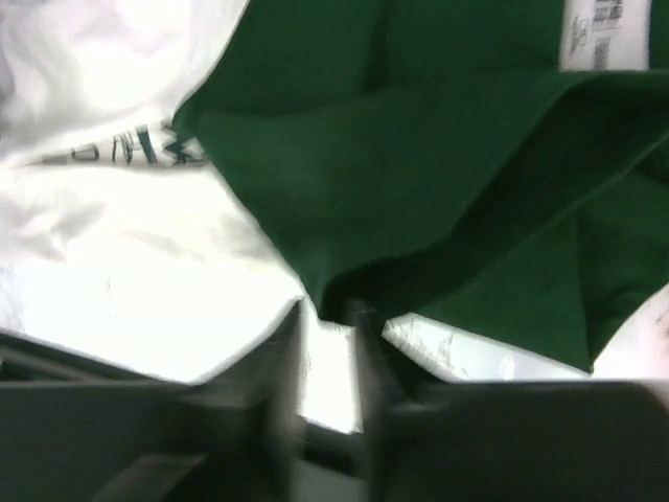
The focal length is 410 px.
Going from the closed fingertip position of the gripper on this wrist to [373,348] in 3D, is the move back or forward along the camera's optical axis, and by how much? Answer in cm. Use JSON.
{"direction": "back", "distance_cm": 5.2}

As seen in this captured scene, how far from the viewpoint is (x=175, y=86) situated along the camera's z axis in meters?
0.286

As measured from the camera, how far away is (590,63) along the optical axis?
0.195m

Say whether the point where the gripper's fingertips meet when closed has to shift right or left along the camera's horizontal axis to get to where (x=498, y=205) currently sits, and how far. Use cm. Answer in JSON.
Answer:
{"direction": "right", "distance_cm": 8.1}

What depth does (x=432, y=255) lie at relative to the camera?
183 millimetres

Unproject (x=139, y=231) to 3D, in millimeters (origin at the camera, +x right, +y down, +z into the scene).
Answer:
(-157, -17, 331)

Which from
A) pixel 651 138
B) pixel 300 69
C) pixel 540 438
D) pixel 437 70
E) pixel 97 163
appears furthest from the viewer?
pixel 97 163

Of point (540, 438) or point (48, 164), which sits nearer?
point (540, 438)

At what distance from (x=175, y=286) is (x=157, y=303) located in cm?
2.8

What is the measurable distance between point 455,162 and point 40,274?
1.315ft

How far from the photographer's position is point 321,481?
1.044 ft

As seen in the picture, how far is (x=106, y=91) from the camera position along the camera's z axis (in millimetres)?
310

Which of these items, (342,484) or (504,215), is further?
(342,484)

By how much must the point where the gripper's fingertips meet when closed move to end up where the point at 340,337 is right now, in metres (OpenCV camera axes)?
(0.007, 0.038, 0.134)

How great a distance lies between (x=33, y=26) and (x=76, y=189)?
13.0cm

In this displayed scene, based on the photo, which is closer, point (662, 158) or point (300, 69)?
point (662, 158)

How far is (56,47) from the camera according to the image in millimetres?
318

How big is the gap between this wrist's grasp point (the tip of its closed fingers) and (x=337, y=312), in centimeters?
4.3

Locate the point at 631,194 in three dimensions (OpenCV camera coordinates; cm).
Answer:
(14.1, -2.7, 19.0)

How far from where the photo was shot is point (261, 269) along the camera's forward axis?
295 millimetres

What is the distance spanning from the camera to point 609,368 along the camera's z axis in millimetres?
224

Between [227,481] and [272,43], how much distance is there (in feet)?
0.798

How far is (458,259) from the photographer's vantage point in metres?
0.183

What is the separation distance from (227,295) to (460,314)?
0.570 ft

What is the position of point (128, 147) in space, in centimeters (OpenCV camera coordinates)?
(-15.9, -8.1, 31.5)

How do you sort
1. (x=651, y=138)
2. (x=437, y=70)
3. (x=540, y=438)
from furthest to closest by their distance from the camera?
1. (x=437, y=70)
2. (x=651, y=138)
3. (x=540, y=438)

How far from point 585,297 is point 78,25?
0.388 metres
